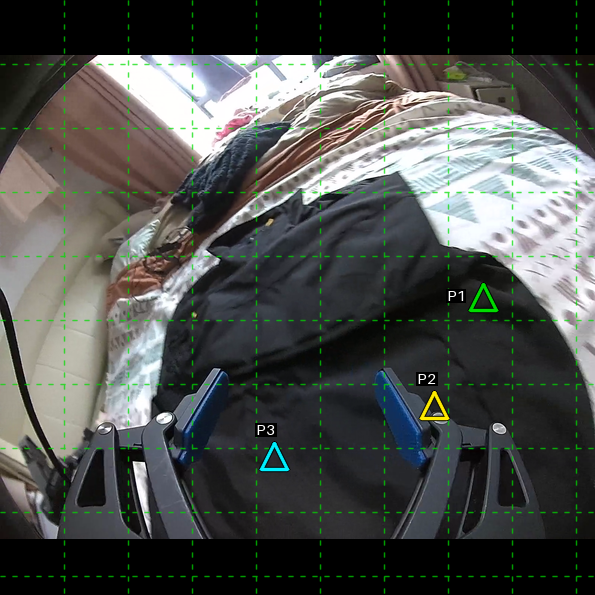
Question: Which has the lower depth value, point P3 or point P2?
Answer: point P2

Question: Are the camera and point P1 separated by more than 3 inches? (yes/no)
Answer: Yes.

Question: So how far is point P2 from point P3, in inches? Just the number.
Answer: 5.6

